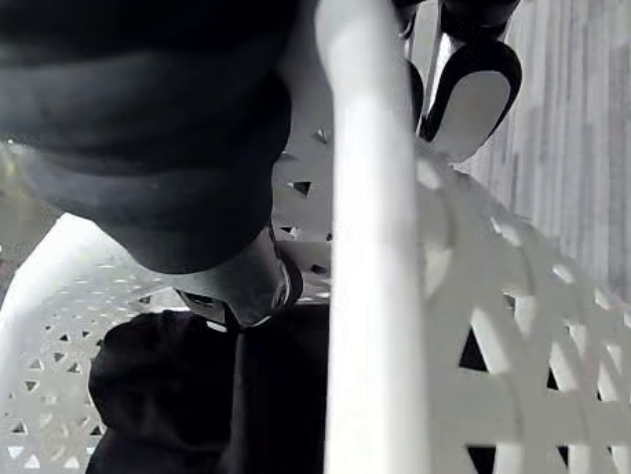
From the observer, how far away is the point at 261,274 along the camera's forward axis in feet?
0.325

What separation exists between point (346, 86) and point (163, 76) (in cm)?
2.2

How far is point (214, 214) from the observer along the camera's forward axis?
68 mm

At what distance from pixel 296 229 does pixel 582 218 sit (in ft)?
2.401

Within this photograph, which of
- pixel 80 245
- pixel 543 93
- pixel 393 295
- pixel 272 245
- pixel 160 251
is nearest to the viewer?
pixel 393 295

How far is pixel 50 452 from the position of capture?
186 millimetres

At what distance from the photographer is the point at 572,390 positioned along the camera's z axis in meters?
0.071

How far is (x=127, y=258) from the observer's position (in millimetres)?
142

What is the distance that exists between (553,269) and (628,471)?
42 mm

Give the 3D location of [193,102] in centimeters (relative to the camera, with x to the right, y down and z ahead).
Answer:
(-1.5, -1.7, 5.3)

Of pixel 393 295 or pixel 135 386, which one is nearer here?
pixel 393 295

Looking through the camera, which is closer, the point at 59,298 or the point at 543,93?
the point at 59,298

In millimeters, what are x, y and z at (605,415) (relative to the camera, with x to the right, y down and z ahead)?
(56, 35, 78)

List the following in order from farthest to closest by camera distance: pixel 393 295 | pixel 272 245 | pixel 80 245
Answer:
1. pixel 80 245
2. pixel 272 245
3. pixel 393 295

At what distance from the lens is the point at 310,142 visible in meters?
0.086

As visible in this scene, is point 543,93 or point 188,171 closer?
point 188,171

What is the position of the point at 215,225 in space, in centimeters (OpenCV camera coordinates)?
(-1.7, -0.2, 7.1)

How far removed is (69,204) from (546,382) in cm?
7.9

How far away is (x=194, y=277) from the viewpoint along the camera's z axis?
3.47 inches

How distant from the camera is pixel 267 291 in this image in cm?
10.7

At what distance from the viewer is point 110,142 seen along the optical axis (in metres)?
0.054

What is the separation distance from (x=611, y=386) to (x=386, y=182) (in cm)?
7.8

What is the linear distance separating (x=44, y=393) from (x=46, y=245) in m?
0.074
